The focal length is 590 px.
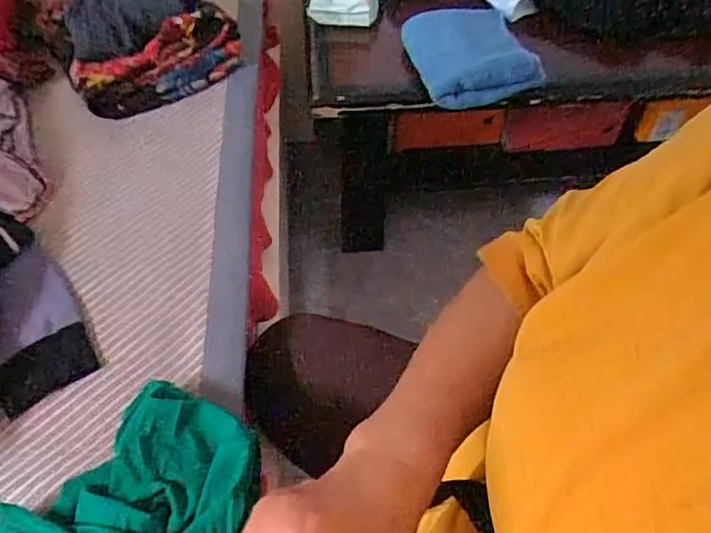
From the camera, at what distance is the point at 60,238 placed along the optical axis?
659mm

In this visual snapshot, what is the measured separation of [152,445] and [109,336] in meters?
0.160

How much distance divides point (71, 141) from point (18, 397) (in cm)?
35.8

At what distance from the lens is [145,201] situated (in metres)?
0.714

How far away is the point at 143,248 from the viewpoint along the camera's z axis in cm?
65.8

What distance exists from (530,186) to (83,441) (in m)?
0.931

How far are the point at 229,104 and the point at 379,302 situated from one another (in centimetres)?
53.5

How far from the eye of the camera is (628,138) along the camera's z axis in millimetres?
1143

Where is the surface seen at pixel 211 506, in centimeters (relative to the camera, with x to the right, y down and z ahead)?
(-10.4, 17.2, 42.1)

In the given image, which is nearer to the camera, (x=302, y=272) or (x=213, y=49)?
(x=213, y=49)

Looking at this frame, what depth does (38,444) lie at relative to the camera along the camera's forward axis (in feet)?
1.678

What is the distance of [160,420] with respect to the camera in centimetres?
48.0

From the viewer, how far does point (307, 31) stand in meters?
0.982

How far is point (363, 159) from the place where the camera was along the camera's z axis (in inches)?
41.98

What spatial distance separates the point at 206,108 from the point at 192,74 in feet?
0.154

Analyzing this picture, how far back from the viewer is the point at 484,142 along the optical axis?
108.8 centimetres

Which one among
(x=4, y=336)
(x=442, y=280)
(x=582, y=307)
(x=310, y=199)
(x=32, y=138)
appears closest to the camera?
(x=582, y=307)

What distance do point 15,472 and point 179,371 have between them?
15.3 cm

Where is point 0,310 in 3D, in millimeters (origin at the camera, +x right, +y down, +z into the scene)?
(-332, 42, 564)

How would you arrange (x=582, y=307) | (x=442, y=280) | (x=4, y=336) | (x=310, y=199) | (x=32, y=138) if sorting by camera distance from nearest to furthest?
(x=582, y=307) < (x=4, y=336) < (x=32, y=138) < (x=310, y=199) < (x=442, y=280)

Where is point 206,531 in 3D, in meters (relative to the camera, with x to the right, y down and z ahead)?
(-0.105, 0.187, 0.414)

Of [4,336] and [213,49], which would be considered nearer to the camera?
[4,336]

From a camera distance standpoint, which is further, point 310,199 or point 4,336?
point 310,199
